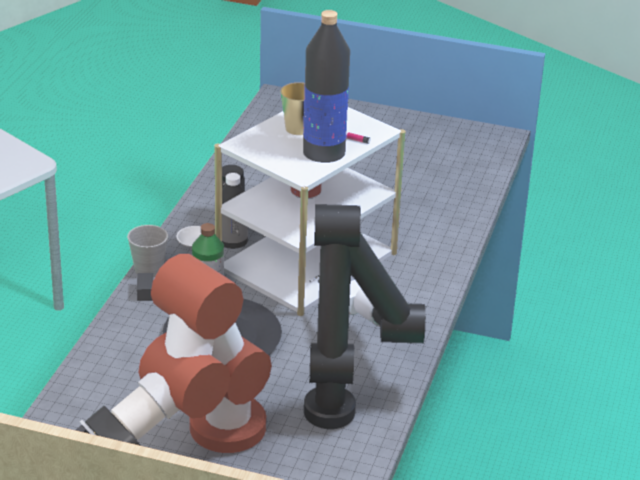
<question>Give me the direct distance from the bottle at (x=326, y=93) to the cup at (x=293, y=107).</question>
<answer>0.5 feet</answer>
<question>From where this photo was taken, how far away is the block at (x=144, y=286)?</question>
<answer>11.1 feet</answer>
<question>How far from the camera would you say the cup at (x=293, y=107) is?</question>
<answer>10.9 feet</answer>
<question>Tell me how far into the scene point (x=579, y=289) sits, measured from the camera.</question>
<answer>15.2 feet</answer>
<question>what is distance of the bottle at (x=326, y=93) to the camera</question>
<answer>10.5 feet</answer>
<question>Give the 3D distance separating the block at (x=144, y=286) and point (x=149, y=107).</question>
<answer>6.9 feet</answer>
